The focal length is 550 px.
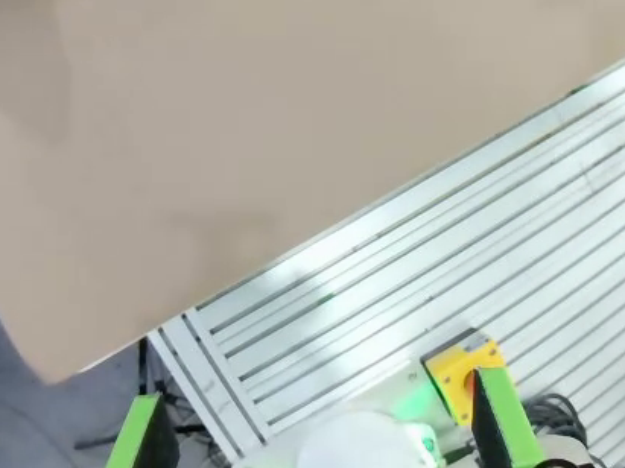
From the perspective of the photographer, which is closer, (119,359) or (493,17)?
(493,17)

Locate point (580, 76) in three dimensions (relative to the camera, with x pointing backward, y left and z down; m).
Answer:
(-0.460, -0.250, -0.148)

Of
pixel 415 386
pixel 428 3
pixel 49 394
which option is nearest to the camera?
pixel 428 3

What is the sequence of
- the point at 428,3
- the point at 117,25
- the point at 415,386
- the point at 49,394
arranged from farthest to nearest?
the point at 49,394
the point at 415,386
the point at 428,3
the point at 117,25

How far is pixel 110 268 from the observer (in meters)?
0.421

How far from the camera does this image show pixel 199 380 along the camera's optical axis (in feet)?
1.882

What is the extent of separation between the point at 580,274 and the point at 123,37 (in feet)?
1.850

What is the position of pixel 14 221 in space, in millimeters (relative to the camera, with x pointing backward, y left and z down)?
(-407, 244, -11)

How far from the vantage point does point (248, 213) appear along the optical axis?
0.432 meters

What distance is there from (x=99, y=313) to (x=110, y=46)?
0.712 ft

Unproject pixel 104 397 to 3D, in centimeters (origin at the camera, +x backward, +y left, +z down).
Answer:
(-131.8, 54.1, 42.2)

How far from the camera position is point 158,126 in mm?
418

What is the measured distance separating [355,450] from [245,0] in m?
0.427

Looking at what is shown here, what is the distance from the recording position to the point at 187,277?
429mm

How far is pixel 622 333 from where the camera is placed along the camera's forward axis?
2.081 feet

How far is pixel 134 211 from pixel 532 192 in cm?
43.8

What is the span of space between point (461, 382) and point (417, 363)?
0.216ft

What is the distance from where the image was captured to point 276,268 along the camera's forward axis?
0.577 m

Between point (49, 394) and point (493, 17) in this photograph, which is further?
point (49, 394)

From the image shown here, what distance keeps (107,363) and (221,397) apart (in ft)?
2.830

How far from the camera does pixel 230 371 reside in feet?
1.893

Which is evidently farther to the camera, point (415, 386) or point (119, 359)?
point (119, 359)

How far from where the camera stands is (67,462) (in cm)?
131.6
